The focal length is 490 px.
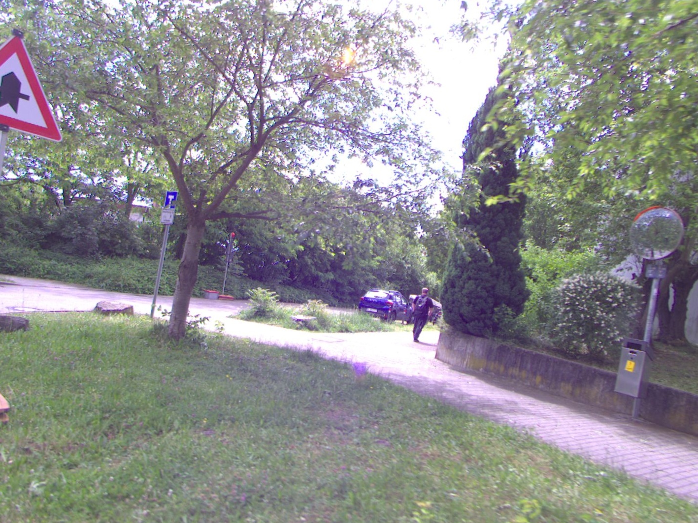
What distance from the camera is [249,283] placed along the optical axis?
2579cm

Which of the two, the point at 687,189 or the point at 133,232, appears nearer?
the point at 687,189

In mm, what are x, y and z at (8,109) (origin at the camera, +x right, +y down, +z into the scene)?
(-2735, -1168, 3878)

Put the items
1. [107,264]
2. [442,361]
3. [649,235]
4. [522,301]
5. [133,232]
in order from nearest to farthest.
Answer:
[649,235] < [522,301] < [442,361] < [107,264] < [133,232]

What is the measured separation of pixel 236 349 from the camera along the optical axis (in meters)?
8.39

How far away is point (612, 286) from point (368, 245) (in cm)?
529

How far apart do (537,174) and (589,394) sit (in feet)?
21.3

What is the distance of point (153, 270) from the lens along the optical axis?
794 inches

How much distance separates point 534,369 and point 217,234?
53.9 ft

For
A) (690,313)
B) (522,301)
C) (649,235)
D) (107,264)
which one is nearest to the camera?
(649,235)

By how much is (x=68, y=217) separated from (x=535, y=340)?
18797 mm

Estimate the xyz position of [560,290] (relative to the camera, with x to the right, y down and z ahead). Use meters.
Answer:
(4.91, 0.65, 11.39)

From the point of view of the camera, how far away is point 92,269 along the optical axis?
1888cm

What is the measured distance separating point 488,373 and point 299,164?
586cm

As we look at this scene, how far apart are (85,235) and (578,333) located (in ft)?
64.8

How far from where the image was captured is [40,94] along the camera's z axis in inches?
159

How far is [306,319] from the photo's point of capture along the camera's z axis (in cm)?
1454

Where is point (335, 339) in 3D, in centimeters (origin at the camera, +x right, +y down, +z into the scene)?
(-36, 203, 1301)

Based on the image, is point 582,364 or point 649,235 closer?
point 649,235

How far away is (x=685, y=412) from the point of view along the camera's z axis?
7.30 metres

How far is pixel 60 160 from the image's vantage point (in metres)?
9.11

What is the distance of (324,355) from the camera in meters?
9.07

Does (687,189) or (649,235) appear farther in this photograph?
(687,189)
